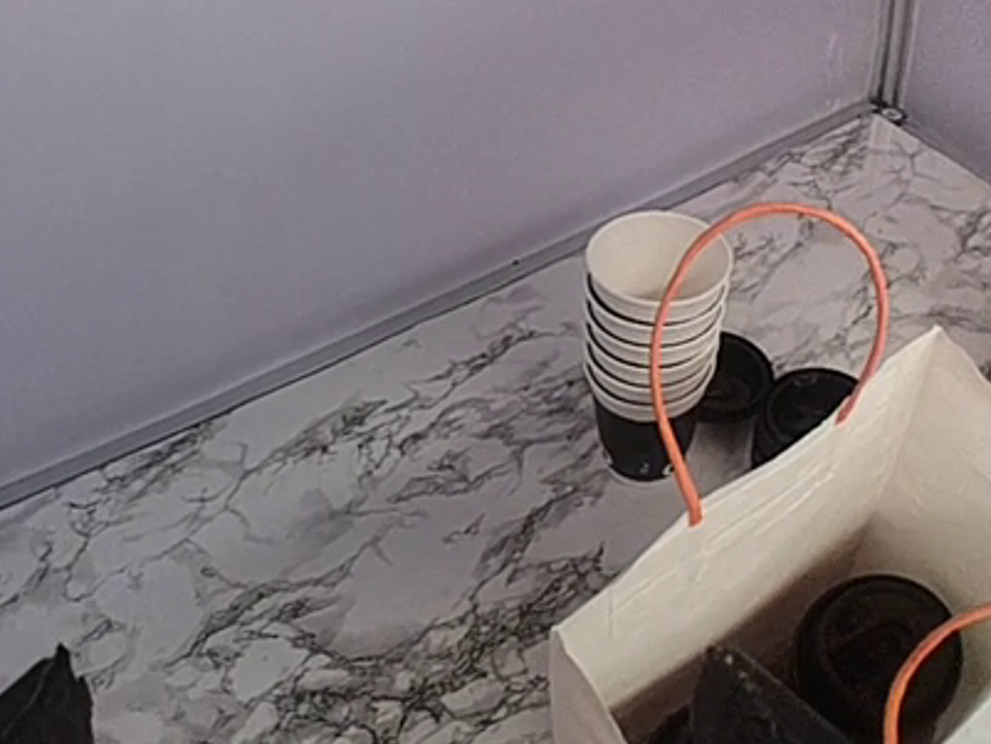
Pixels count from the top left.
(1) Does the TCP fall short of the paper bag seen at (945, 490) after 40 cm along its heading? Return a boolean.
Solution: False
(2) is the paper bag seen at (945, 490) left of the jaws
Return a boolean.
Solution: False
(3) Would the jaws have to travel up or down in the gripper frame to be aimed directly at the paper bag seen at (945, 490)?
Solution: Down
